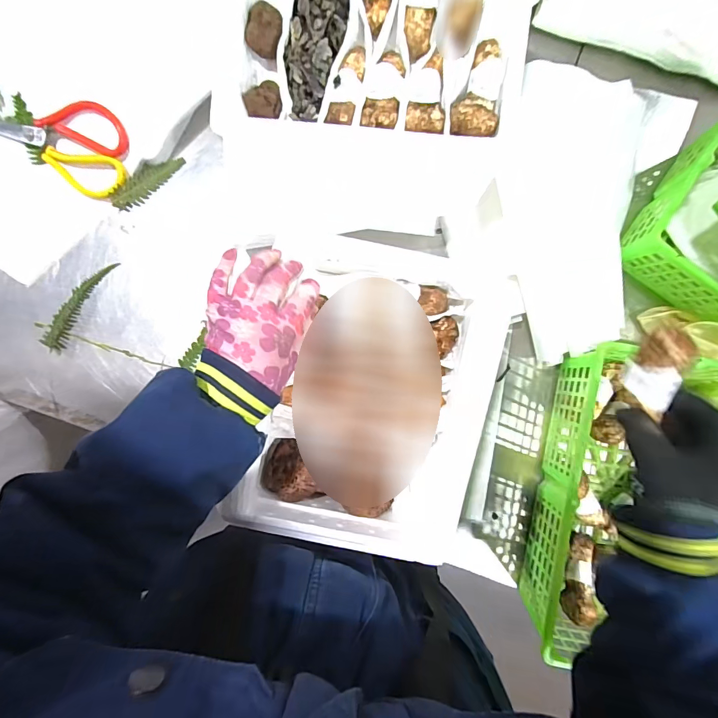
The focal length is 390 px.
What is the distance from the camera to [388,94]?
383mm

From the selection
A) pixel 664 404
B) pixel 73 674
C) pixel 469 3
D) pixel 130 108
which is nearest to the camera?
pixel 73 674

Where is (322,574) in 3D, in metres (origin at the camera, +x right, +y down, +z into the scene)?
(-0.031, 0.184, 0.331)

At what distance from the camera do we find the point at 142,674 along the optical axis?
16.8cm

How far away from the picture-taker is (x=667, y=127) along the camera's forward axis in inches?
19.52

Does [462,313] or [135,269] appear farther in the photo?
[135,269]

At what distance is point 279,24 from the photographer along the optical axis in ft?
1.242

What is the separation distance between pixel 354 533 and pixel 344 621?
9.4cm

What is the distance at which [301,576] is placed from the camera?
322 mm

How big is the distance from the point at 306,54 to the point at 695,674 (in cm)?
57.6

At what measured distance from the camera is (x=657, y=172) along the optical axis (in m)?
0.504

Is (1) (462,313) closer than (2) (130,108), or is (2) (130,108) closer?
(1) (462,313)

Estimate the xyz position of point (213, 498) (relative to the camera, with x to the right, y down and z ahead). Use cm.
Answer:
(-11.3, 10.8, 30.1)

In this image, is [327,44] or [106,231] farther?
[106,231]

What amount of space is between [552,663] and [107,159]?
0.752m

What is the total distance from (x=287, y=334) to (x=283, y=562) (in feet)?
0.637

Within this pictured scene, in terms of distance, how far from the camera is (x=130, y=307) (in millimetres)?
496

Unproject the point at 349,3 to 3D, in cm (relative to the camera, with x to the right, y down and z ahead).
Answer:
(-1.0, -34.2, 37.4)

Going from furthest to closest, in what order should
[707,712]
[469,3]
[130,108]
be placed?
[130,108], [469,3], [707,712]

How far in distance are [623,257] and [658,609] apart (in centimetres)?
38.1

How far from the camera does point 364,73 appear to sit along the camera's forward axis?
0.383 metres

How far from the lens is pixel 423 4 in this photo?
371 millimetres

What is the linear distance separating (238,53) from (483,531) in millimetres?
607
